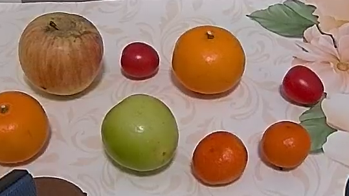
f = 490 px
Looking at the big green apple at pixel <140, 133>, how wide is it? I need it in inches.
The big green apple at pixel <140, 133>: about 2.2 in.
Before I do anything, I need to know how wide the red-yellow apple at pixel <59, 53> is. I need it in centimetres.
7.2 cm or so.
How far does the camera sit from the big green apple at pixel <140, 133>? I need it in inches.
13.0 in, roughly.
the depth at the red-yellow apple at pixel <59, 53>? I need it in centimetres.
Somewhere near 37.1 cm.
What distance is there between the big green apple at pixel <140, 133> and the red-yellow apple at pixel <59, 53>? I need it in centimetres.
Roughly 9.7 cm.
